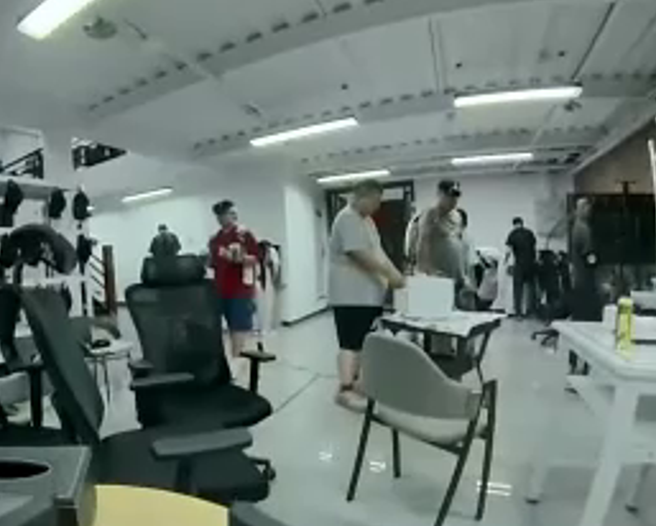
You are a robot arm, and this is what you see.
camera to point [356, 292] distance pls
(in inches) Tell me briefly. Point [356, 292] appears at a camera distance of 108.6 in.
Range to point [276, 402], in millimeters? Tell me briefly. The camera sees point [276, 402] at a depth of 2861 mm.
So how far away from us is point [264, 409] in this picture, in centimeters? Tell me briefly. Point [264, 409] has a depth from the camera of 151.8 cm.
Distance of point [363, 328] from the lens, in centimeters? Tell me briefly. Point [363, 328] has a depth from the camera of 281.6 cm.
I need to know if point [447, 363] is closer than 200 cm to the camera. No
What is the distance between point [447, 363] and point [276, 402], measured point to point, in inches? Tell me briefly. The distance separating point [447, 363] and point [276, 402] is roughly 48.7 in.
